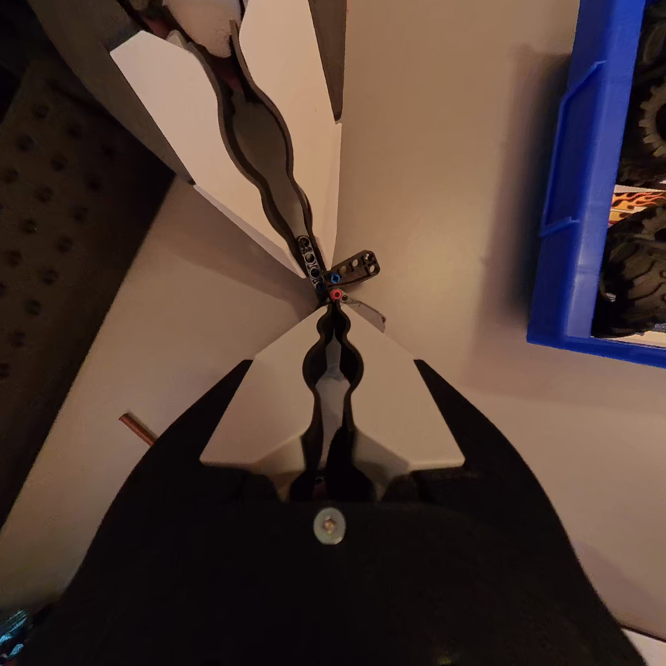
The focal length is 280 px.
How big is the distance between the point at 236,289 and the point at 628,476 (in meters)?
0.30

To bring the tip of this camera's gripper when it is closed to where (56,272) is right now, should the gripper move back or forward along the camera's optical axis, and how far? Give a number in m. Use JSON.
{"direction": "forward", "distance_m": 0.020}

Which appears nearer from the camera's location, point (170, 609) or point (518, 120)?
point (170, 609)

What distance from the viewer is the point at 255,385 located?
84 millimetres

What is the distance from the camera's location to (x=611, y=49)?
133 mm

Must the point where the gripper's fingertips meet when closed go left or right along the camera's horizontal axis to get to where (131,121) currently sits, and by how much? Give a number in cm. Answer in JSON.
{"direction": "left", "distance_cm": 7.1}

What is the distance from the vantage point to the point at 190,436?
6.9 cm

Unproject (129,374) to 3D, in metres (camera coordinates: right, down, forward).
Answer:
(-0.140, 0.029, 0.193)

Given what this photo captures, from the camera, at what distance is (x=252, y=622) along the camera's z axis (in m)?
0.04

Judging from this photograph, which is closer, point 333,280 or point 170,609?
point 170,609

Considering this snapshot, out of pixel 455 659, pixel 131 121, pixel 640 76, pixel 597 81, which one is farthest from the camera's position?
pixel 640 76

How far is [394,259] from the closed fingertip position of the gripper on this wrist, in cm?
6.6

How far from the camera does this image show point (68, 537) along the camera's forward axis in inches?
7.71

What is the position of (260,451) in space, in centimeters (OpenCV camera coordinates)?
(-1.7, 2.8, 6.6)

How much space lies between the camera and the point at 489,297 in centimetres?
18.9

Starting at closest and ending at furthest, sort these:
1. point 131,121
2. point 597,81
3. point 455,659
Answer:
point 455,659 < point 131,121 < point 597,81

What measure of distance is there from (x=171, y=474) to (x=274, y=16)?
13.4 centimetres

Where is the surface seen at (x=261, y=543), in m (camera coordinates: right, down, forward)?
(-0.012, 0.035, 0.047)

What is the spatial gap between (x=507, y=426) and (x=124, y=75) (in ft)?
0.85

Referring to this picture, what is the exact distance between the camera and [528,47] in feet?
0.60

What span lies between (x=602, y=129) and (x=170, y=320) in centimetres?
26.4

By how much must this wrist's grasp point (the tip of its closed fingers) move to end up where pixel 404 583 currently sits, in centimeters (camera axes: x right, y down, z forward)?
(1.0, 5.3, -11.0)

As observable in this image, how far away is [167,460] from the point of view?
0.06 metres

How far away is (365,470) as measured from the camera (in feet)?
0.25

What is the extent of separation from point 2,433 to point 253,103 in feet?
0.88

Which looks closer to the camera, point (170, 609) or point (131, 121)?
point (170, 609)

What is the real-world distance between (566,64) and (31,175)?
0.35 metres
